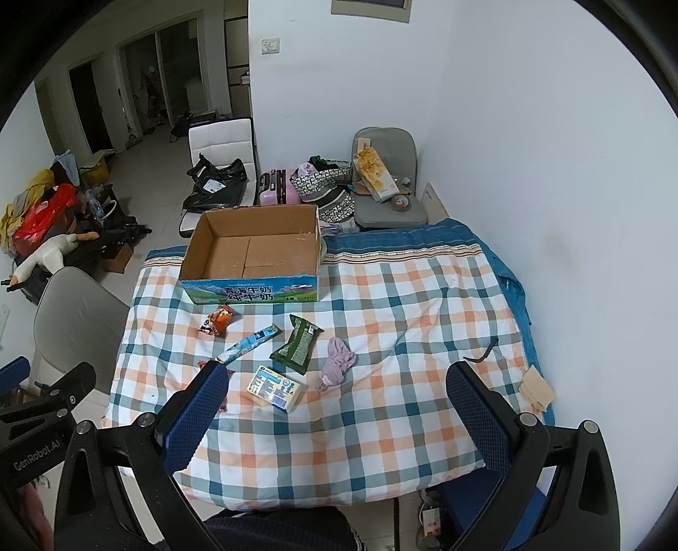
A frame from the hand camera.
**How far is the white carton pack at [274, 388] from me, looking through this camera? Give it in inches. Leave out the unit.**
18.5

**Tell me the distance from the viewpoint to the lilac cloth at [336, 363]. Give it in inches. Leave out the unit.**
20.3

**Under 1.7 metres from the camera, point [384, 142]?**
Yes

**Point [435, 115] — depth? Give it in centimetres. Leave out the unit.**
109.5

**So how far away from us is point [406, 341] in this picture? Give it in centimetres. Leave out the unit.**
58.4

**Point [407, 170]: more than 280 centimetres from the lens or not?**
No

